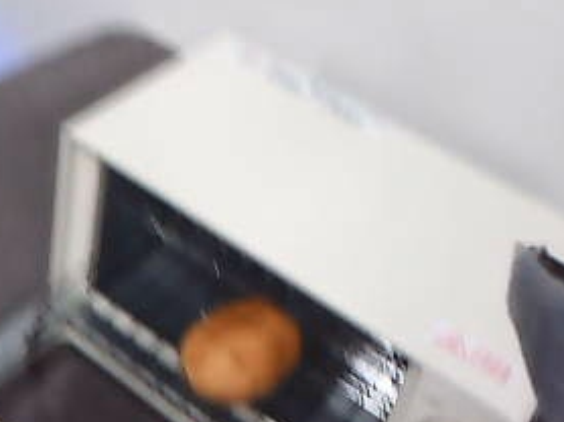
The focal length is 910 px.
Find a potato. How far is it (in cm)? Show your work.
Position in the image: (242, 349)
Endpoints: (189, 386), (292, 317)
Apparent size = √((292 − 189)² + (386 − 317)²) = 124 px
Actual size ≈ 8.4 cm
Distance from the camera = focal length × actual size / apparent size = 910 × 8.4 / 124 = 61.6 cm
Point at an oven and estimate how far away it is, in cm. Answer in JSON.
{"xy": [339, 193], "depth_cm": 65.2}
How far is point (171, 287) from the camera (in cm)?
72.0
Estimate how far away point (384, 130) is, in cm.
72.2
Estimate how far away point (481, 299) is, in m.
0.587
